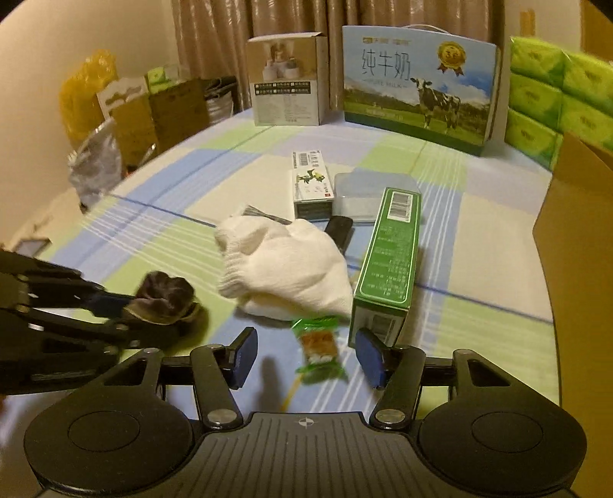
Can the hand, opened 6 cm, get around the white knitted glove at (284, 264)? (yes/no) no
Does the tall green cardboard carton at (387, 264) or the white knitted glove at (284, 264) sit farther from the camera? the white knitted glove
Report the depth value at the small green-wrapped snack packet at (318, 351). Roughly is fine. 7 in
